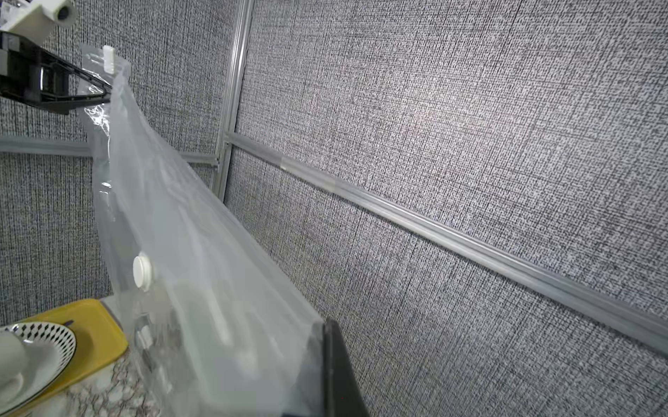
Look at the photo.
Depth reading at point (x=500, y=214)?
393 millimeters
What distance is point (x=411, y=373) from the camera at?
491 millimeters
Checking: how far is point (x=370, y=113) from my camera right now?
520 millimeters
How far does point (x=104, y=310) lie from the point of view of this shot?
612 millimeters
